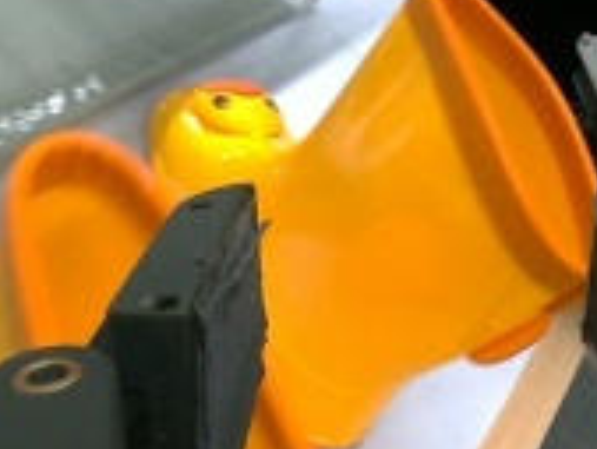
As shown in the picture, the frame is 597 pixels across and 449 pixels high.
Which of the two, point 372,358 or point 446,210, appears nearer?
point 446,210

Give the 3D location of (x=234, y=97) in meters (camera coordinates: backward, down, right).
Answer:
(-0.407, -0.066, -0.032)

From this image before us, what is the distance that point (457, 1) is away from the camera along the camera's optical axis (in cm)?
29.7

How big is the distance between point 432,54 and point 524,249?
0.074 metres

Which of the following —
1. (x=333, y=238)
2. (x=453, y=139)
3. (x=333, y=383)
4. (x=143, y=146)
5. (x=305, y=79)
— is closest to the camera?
(x=453, y=139)

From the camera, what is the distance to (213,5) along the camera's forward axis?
51.7 centimetres

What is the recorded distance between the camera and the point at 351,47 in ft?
1.833

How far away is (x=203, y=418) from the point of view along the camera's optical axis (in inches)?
3.20

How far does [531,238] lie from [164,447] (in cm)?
17.9

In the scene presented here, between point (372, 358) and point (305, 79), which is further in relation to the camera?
point (305, 79)

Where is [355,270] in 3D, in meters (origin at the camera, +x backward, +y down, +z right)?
(-0.283, 0.017, 0.022)

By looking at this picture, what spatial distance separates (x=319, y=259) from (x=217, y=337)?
0.209 meters

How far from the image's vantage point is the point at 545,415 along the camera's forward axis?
45.3 centimetres

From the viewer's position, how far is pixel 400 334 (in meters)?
0.286

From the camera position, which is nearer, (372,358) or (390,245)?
(390,245)

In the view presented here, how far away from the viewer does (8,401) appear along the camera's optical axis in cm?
7.2

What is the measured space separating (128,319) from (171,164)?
0.330 m

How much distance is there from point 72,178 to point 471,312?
140 millimetres

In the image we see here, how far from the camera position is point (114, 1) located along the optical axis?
0.478 meters

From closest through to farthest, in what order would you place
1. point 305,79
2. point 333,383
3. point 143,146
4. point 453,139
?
point 453,139, point 333,383, point 143,146, point 305,79

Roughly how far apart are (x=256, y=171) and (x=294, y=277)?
0.100 metres

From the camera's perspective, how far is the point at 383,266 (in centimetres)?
27.5

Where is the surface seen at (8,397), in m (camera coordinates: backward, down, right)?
(-0.073, 0.016, -0.026)
